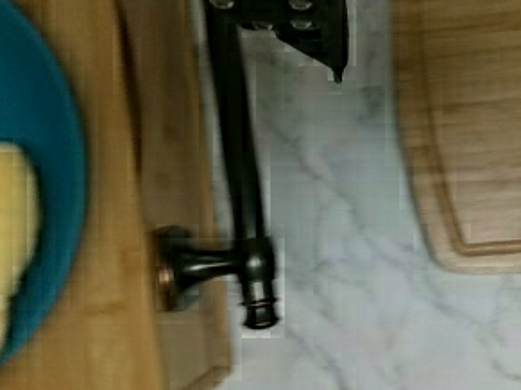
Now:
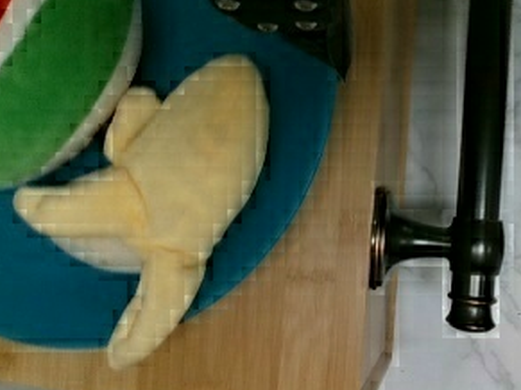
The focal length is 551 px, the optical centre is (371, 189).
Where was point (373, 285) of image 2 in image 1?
[169, 307]
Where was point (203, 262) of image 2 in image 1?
[1, 312]
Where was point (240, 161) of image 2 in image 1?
[16, 229]
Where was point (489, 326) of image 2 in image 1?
[275, 320]
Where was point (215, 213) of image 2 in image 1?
[1, 272]
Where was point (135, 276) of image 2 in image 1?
out of view
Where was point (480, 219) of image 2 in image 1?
[252, 237]
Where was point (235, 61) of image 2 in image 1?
[5, 148]
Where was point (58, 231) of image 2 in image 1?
out of view
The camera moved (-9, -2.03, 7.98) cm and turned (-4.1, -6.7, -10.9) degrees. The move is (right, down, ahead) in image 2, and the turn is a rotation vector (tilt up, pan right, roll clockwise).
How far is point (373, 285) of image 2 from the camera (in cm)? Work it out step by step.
In image 1: (169, 307)
Lens distortion: small
With the camera's turn undone = (169, 307) rotated by (4.1, 6.7, 10.9) degrees = (227, 231)
Shift in x = 227 - 373 = -146 px
Pixels from centre = 227 - 371 = -144 px
Depth = (focal length · move right - pixels from centre · move ahead) / shift = (551 · (-9) - (-144) · 7.98) / (-146) = (-4959 - (-1149.12)) / (-146) = -3809.88 / (-146) = 26.1 cm
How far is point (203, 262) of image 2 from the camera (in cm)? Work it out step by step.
In image 1: (1, 312)
Lens distortion: small
With the camera's turn undone = (1, 312) rotated by (4.1, 6.7, 10.9) degrees = (79, 204)
Shift in x = 79 - 203 = -124 px
Pixels from centre = 79 - 371 = -292 px
Depth = (focal length · move right - pixels from centre · move ahead) / shift = (551 · (-9) - (-292) · 7.98) / (-124) = (-4959 - (-2330.16)) / (-124) = -2628.84 / (-124) = 21.2 cm
